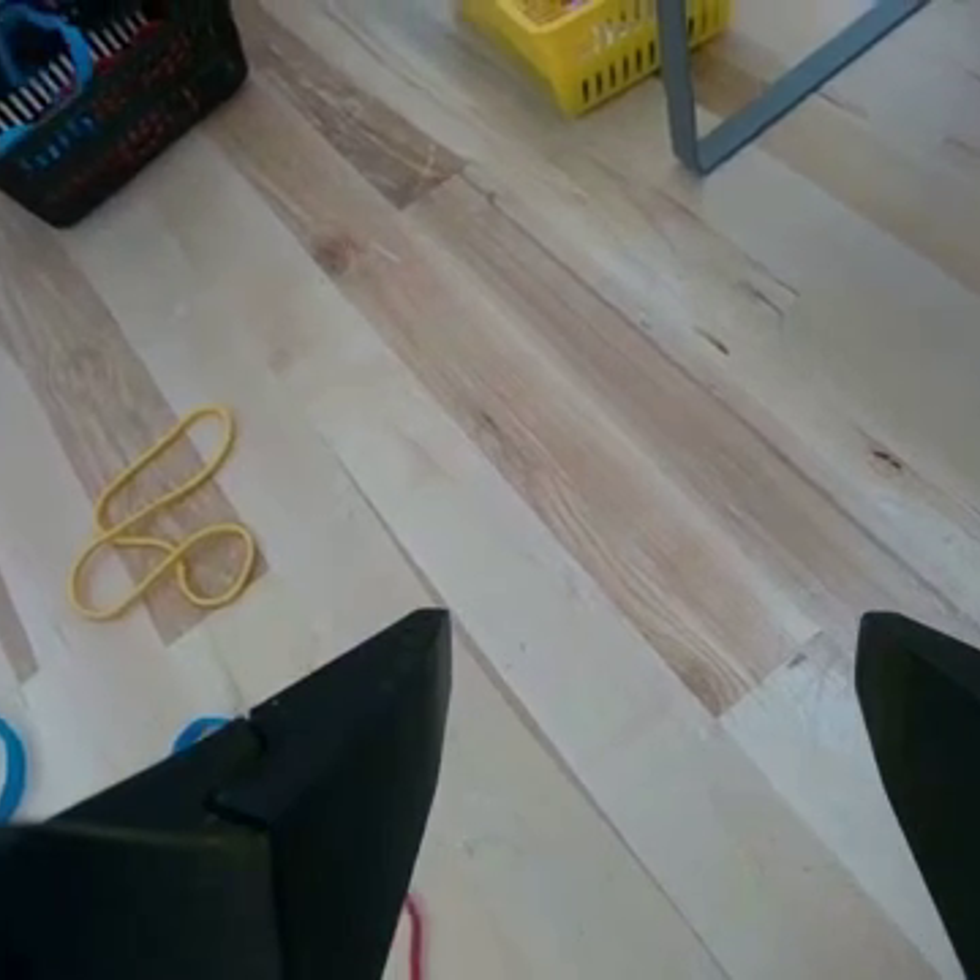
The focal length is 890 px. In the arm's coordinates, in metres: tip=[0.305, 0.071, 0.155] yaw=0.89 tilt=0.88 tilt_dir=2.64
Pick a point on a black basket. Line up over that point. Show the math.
Black basket: pixel (55, 137)
Where the gripper would land: (735, 834)
Offset right in the image ≈ -0.278 m
Offset up in the image ≈ 0.299 m
Image right, in the arm's axes = (cos(yaw), sin(yaw)) = (cos(0.89), sin(0.89)) = (0.629, 0.777)
Image up, in the arm's axes = (-sin(yaw), cos(yaw)) = (-0.777, 0.629)
Move = offset right × image right + offset up × image up = -0.278 × (0.629, 0.777) + 0.299 × (-0.777, 0.629) = (-0.407, -0.028) m
New position = tip + move = (0.305, 0.071) + (-0.407, -0.028) = (-0.102, 0.043) m
Distance to move = √((-0.407)² + (-0.028)²) = 0.408 m
Lined up already (within 0.02 m)? 0.408 ≥ 0.02, so no
